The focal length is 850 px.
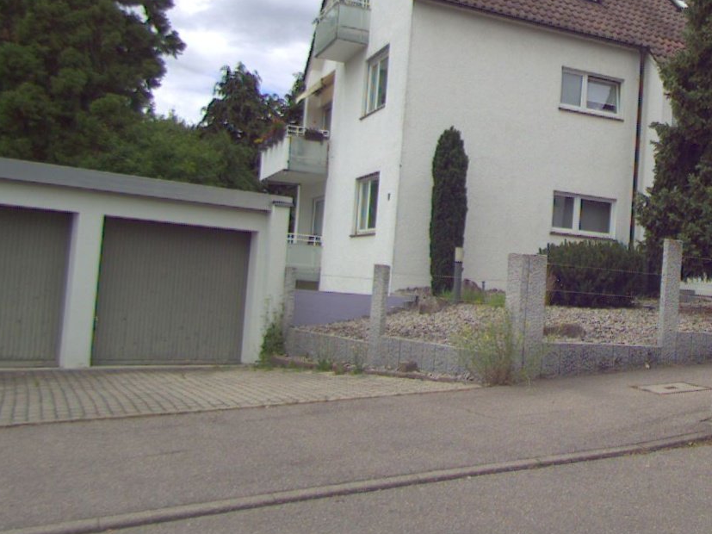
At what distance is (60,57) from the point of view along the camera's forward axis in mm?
29814

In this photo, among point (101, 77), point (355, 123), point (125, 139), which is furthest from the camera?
point (101, 77)

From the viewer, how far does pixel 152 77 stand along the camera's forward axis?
31318 mm

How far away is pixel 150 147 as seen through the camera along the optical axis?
1113 inches

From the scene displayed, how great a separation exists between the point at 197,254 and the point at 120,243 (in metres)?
1.18

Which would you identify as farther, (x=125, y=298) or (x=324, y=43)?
(x=324, y=43)

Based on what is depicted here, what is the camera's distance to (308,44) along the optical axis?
2646 centimetres

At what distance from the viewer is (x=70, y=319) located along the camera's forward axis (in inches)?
520

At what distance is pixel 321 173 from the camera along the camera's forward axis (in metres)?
23.6

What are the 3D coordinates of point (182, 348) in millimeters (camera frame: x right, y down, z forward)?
(-2632, 1223, 14307)

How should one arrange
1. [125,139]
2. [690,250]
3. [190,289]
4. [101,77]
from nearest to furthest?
[690,250] → [190,289] → [125,139] → [101,77]

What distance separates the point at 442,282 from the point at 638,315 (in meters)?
5.12

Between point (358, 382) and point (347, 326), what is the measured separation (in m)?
3.60

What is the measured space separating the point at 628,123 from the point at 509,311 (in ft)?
36.4

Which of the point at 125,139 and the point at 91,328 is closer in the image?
the point at 91,328

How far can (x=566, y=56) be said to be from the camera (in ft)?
61.4

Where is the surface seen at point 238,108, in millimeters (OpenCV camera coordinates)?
(-4378, -5915, 34476)

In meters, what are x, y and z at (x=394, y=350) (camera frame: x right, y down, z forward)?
(0.55, 1.10, 11.75)

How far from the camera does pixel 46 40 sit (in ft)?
98.4

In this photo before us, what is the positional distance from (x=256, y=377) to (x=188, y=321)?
153 inches

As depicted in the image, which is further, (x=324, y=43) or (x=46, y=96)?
(x=46, y=96)

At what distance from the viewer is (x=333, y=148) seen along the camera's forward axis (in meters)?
22.8

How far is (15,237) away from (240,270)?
3277mm
